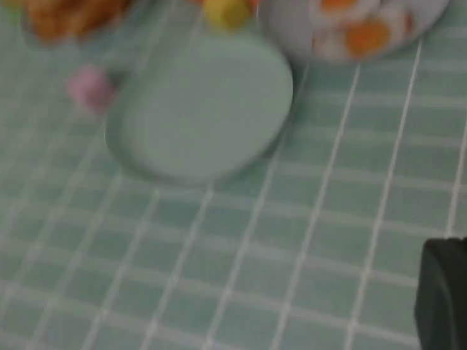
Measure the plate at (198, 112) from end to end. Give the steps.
True size ≈ 17.9 cm
Edges: (125, 170), (276, 49)
Size in pixels = sqrt((276 - 125)^2 + (170 - 49)^2) = 193 px
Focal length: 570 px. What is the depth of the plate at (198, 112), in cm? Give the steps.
Distance = focal length * true size / size in pixels = 570 * 17.9 / 193 = 52.9 cm
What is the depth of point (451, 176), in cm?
42.5
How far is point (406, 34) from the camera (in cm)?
49.6
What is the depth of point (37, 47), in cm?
67.2
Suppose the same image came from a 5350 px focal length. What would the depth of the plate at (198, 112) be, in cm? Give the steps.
Distance = focal length * true size / size in pixels = 5350 * 17.9 / 193 = 496.2 cm
